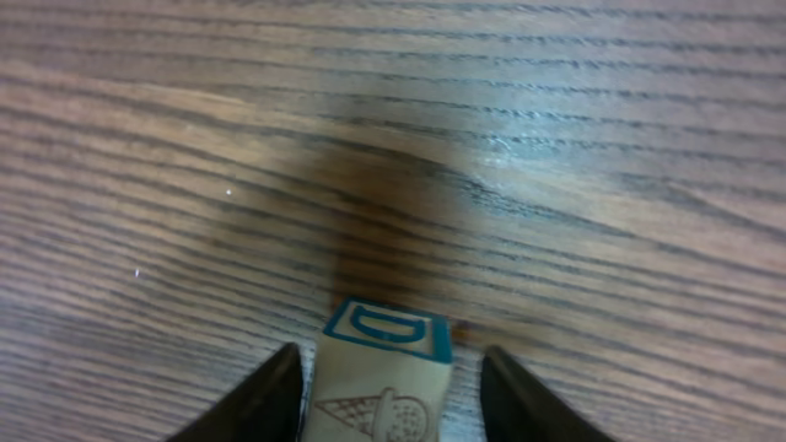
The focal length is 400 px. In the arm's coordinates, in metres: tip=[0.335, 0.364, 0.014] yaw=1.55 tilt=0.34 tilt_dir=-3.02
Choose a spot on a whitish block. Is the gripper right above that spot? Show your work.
Whitish block: at (383, 366)
Spot straight below the gripper: (388, 365)
Offset right in the image ≈ 0.000 m
Offset up in the image ≈ 0.006 m
Image right, in the arm's axes = (cos(yaw), sin(yaw)) = (cos(1.55), sin(1.55)) = (0.021, 1.000)
Image up, in the arm's axes = (-sin(yaw), cos(yaw)) = (-1.000, 0.021)
Move = offset right * image right + offset up * image up = 0.000 * (0.021, 1.000) + 0.006 * (-1.000, 0.021) = (-0.006, 0.000) m
Target = tip + move = (0.335, 0.364) + (-0.006, 0.000) = (0.329, 0.364) m
Length of the move = sqrt((-0.006)^2 + 0.000^2) = 0.006 m
Lined up (within 0.02 m)? 0.006 < 0.02, so yes
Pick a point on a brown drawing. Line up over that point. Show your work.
Brown drawing: at (388, 416)
Spot straight below the gripper: (388, 365)
Offset right in the image ≈ 0.001 m
Offset up in the image ≈ -0.005 m
Image right, in the arm's axes = (cos(yaw), sin(yaw)) = (cos(1.55), sin(1.55)) = (0.021, 1.000)
Image up, in the arm's axes = (-sin(yaw), cos(yaw)) = (-1.000, 0.021)
Move = offset right * image right + offset up * image up = 0.001 * (0.021, 1.000) + (-0.005) * (-1.000, 0.021) = (0.005, 0.001) m
Target = tip + move = (0.335, 0.364) + (0.005, 0.001) = (0.340, 0.365) m
Length of the move = sqrt(0.005^2 + 0.001^2) = 0.005 m
Lined up to begin with (within 0.02 m)? 0.005 < 0.02, so yes
